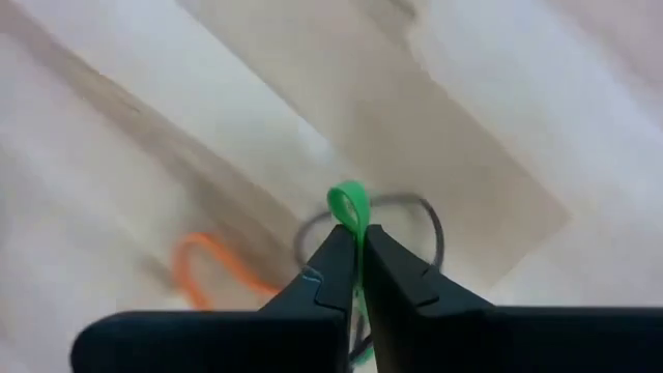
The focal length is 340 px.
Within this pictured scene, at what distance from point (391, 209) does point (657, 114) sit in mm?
105

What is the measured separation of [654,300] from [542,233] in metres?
0.054

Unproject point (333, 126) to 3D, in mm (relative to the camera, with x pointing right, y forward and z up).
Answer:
(2, 134, 23)

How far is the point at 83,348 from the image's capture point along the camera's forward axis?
0.034 metres

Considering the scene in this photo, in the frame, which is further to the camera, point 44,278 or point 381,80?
point 44,278

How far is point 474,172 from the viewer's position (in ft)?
0.437

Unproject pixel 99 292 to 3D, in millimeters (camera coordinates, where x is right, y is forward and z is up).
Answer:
(-105, 153, -49)

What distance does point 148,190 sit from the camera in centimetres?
14.4

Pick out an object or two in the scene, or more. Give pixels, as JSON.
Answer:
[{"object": "green rubber band", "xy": [348, 203]}, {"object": "orange band", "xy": [207, 263]}]

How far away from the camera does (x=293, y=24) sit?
0.424 feet

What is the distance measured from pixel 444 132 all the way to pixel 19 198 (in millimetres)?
185

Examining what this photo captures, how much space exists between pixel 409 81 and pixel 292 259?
8.7 cm

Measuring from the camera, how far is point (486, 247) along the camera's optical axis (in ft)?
0.451

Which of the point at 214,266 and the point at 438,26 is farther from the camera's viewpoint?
the point at 214,266

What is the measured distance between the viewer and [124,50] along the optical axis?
0.444 ft

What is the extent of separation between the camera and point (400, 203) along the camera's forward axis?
5.40 inches

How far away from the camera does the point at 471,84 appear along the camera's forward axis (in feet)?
0.420
